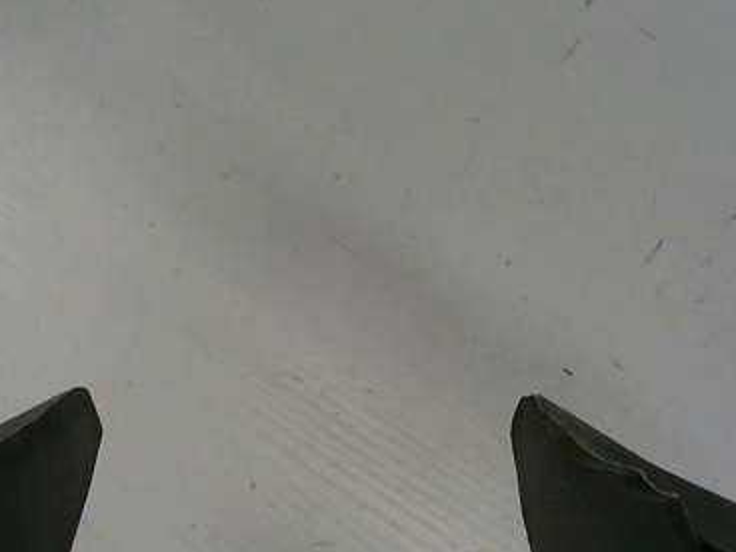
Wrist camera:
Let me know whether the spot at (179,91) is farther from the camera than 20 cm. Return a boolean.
true
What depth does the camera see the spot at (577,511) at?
11.3 cm
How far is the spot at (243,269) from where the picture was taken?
32.4 cm
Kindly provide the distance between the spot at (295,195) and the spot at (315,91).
5.2 cm
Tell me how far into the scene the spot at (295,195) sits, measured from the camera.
33.8 cm
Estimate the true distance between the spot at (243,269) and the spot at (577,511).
23.0 cm
